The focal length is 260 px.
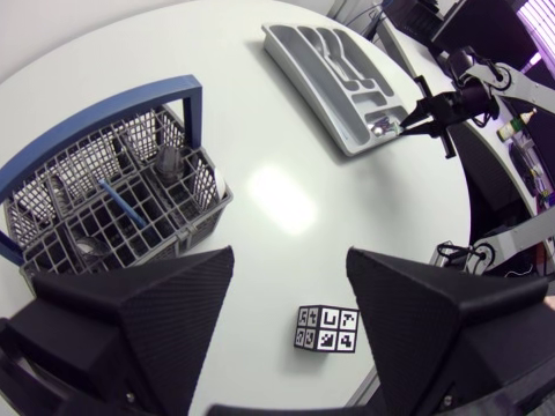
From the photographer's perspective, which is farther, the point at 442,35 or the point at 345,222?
the point at 442,35

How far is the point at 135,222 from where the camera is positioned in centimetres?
20.4

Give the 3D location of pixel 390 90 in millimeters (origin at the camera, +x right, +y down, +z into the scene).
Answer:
(291, -301, 583)

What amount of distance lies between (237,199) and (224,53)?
0.336 m

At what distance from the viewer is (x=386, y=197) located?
48.7cm

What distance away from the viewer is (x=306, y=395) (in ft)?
0.988

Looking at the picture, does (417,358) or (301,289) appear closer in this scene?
(417,358)

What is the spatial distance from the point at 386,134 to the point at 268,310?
42.3 centimetres

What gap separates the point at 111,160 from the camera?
217 mm

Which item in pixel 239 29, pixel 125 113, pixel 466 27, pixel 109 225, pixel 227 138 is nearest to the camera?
pixel 125 113

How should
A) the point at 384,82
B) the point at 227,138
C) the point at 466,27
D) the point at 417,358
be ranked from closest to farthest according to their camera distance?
the point at 417,358 < the point at 227,138 < the point at 384,82 < the point at 466,27

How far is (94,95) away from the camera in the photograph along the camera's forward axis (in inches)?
13.64

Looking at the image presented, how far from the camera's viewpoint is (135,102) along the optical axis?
13.9 centimetres

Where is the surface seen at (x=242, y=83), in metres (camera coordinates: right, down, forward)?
(-0.071, -0.239, 0.465)

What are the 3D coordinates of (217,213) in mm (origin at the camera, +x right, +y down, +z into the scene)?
(-61, 6, 263)

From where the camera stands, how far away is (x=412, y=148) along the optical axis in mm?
584

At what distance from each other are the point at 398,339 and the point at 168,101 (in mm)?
184

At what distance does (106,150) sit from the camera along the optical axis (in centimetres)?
22.0

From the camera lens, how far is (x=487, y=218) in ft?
5.885

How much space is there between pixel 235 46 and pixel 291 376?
633 millimetres

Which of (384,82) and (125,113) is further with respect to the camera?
(384,82)

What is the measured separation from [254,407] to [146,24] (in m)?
0.757

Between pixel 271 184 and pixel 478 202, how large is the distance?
2272 millimetres
